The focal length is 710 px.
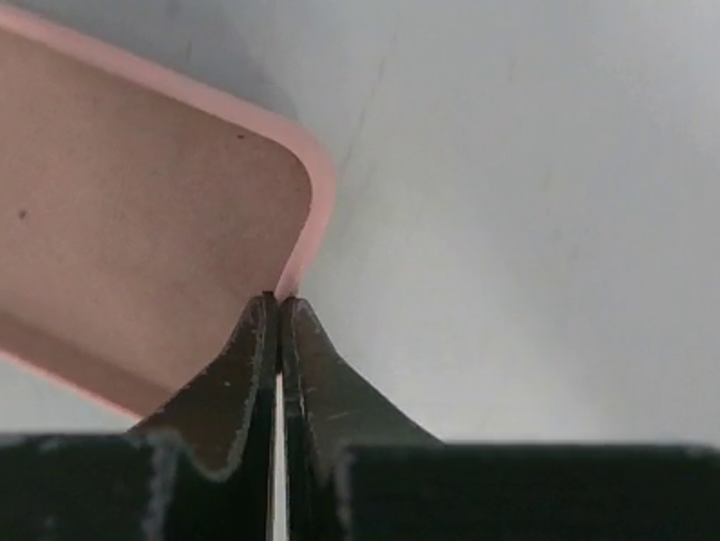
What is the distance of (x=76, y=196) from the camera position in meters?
0.159

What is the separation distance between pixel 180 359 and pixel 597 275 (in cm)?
10.0

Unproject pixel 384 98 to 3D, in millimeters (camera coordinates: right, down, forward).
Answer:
(5, -37, 152)

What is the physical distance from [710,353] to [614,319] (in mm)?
24

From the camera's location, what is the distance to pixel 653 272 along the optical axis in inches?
6.54

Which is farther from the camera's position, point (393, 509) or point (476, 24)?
point (476, 24)

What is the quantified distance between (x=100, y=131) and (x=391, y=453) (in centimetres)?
13.8

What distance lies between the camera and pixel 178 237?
16.1 cm

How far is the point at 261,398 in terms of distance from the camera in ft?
0.306

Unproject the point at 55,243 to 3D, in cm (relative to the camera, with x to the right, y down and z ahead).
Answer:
(-7.4, -0.6, 16.4)

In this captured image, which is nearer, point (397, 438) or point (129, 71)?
point (397, 438)

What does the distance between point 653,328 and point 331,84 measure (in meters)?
0.093

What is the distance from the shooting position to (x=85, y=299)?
16.9 cm

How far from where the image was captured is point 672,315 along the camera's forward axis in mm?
170

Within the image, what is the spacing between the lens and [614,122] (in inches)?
6.01

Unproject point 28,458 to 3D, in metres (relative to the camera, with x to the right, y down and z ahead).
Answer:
(-0.016, 0.009, 0.034)

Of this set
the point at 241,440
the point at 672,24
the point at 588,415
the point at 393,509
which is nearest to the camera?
the point at 393,509

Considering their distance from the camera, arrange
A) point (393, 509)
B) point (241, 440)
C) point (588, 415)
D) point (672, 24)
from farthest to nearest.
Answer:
point (588, 415) → point (672, 24) → point (241, 440) → point (393, 509)

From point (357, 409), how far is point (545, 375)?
99 millimetres

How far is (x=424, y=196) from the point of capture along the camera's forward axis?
0.160m

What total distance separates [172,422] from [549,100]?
0.106m

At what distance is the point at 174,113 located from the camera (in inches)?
5.92

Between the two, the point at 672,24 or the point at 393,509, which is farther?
the point at 672,24
